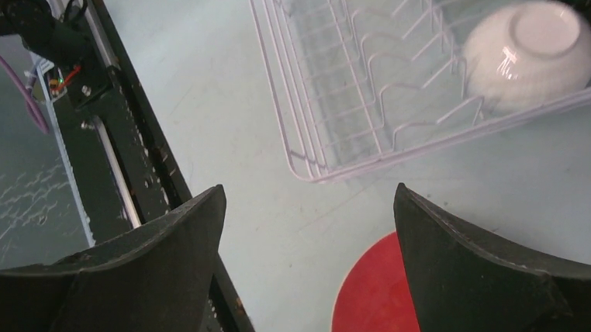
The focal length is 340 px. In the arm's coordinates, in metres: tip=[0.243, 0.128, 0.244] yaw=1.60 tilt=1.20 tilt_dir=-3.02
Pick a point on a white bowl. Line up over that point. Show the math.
White bowl: at (530, 48)
Where the gripper would land: (360, 233)
Error right in the image: about 0.161 m
Error up in the image: about 0.143 m
Image right, in the arm's axes = (cos(yaw), sin(yaw)) = (cos(1.60), sin(1.60)) = (-0.029, 1.000)
Image up, in the arm's axes = (-sin(yaw), cos(yaw)) = (-1.000, -0.029)
Move = error right * image right + error up * image up = 0.161 * (-0.029, 1.000) + 0.143 * (-1.000, -0.029) = (-0.148, 0.157) m
Goal = tip + move = (0.243, 0.128) + (-0.148, 0.157) = (0.095, 0.285) m
Distance to move = sqrt((-0.148)^2 + 0.157^2) = 0.216 m
Lined up before the move (within 0.02 m)? 0.216 >= 0.02, so no
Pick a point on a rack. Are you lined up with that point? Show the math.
Rack: at (368, 28)
Where the gripper would land: (360, 233)
Error right in the image: about 0.022 m
Error up in the image: about 0.256 m
Image right, in the arm's axes = (cos(yaw), sin(yaw)) = (cos(1.60), sin(1.60)) = (-0.029, 1.000)
Image up, in the arm's axes = (-sin(yaw), cos(yaw)) = (-1.000, -0.029)
Move = error right * image right + error up * image up = 0.022 * (-0.029, 1.000) + 0.256 * (-1.000, -0.029) = (-0.257, 0.015) m
Goal = tip + move = (0.243, 0.128) + (-0.257, 0.015) = (-0.014, 0.143) m
Distance to move = sqrt((-0.257)^2 + 0.015^2) = 0.257 m
Lined up (within 0.02 m)? 0.257 >= 0.02, so no
